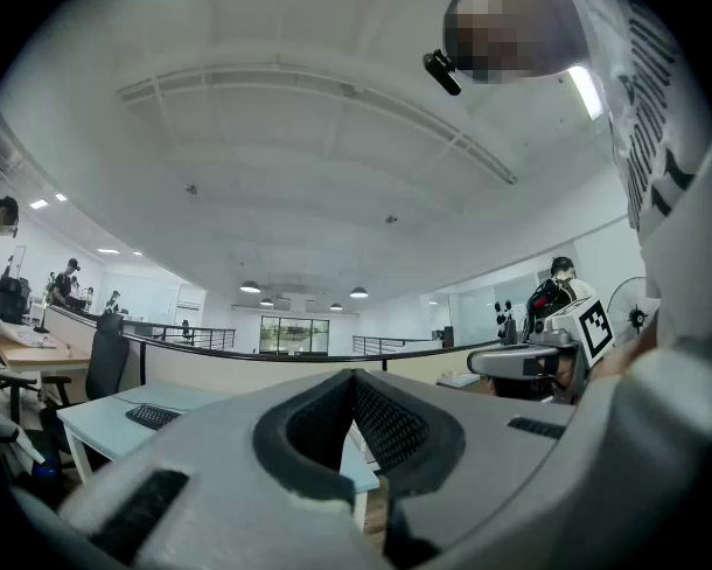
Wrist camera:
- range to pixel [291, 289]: 7.50 m
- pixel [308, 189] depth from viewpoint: 2.97 m
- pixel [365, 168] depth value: 2.58 m
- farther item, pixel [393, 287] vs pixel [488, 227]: pixel [393, 287]
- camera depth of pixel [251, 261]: 5.31 m
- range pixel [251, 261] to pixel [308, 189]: 3.65 m
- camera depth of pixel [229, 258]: 4.95 m
